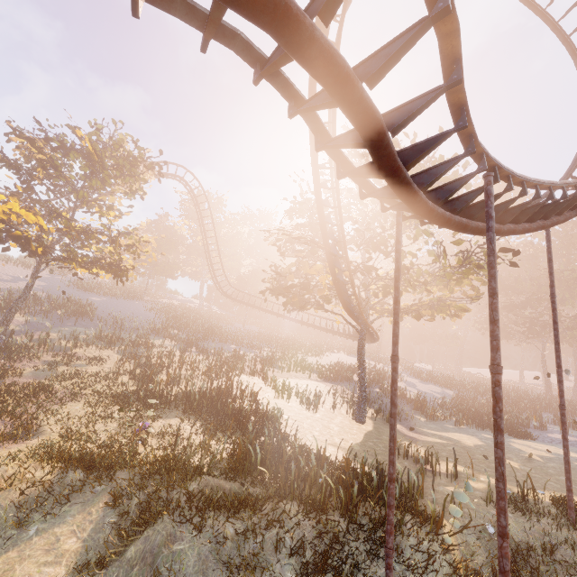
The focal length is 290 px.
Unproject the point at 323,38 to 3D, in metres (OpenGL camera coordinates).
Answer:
(0.36, 2.59, -2.99)

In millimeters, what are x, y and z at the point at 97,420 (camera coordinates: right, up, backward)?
(-8365, -5794, -12656)

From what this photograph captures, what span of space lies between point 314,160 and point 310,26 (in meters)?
11.6

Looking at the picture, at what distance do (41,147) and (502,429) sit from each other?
85.8 feet

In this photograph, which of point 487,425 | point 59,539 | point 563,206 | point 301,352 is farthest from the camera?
point 301,352

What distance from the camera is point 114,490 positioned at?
8.44m

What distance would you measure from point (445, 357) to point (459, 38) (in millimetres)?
85846

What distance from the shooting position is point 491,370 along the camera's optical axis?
527 centimetres

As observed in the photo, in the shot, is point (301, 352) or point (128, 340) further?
point (301, 352)

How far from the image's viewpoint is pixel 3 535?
271 inches

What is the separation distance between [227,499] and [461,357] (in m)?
63.3

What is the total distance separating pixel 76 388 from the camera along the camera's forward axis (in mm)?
15102

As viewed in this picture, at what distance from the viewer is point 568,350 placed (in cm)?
6850

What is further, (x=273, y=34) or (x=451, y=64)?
(x=451, y=64)

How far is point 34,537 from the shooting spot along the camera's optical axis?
23.1ft

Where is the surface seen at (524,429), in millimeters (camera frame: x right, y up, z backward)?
(19025, -11386, -23281)

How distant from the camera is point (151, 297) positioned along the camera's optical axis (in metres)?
60.0

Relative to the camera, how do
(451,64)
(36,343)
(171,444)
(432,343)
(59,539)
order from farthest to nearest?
(432,343), (36,343), (171,444), (59,539), (451,64)

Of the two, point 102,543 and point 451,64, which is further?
point 102,543

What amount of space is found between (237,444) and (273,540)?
6407mm

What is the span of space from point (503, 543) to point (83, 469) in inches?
421

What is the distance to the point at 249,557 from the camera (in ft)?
22.8

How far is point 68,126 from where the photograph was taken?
55.7 ft
